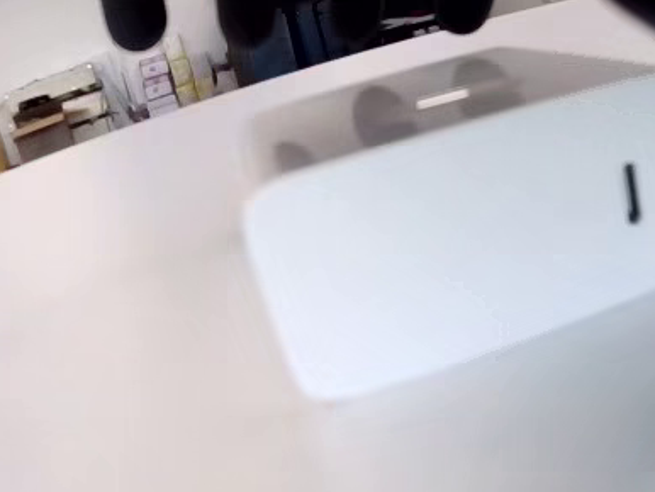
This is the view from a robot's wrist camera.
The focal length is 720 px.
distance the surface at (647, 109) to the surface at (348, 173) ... 0.04 m.
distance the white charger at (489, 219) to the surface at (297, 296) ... 0.02 m.
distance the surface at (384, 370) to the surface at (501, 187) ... 0.03 m.
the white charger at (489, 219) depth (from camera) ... 0.08 m.
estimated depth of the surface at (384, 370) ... 0.09 m.
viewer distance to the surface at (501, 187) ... 0.08 m.
